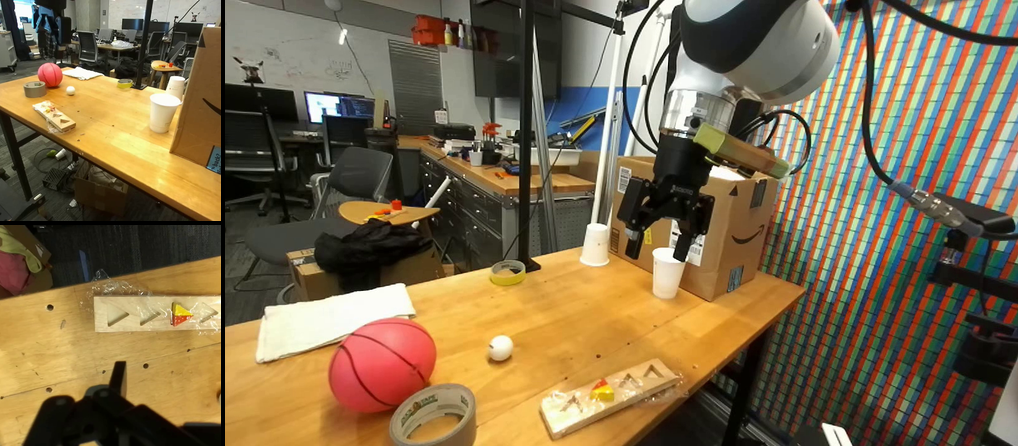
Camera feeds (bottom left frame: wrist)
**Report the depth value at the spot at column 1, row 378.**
It's roughly 15.5 inches from the lens.

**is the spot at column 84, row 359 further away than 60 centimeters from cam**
No

